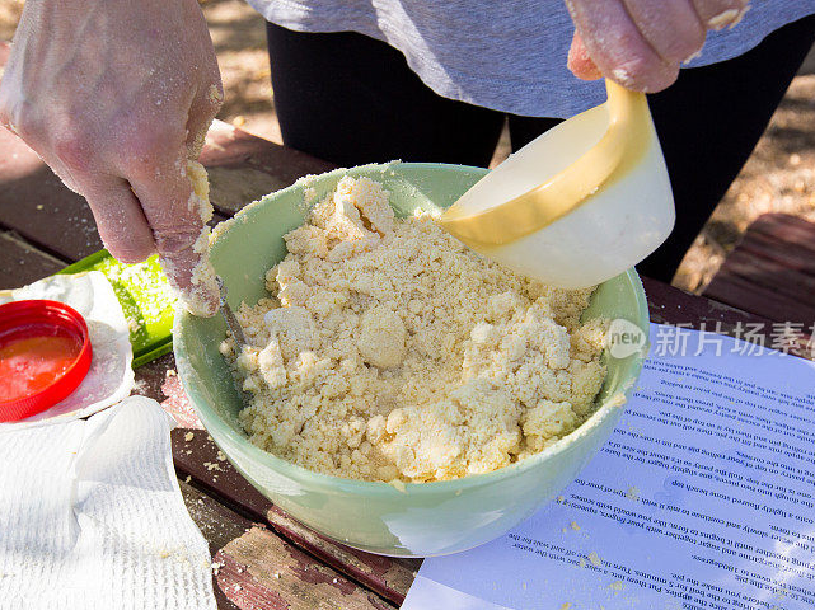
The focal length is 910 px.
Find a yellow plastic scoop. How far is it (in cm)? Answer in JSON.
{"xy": [575, 197], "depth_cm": 43.3}
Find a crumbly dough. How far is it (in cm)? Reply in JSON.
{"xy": [408, 348], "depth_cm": 50.6}
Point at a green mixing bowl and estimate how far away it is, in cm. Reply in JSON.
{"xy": [360, 498], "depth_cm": 41.0}
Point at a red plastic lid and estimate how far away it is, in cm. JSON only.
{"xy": [14, 360], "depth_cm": 59.8}
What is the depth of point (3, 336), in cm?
60.9
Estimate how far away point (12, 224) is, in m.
0.71
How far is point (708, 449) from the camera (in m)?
0.54
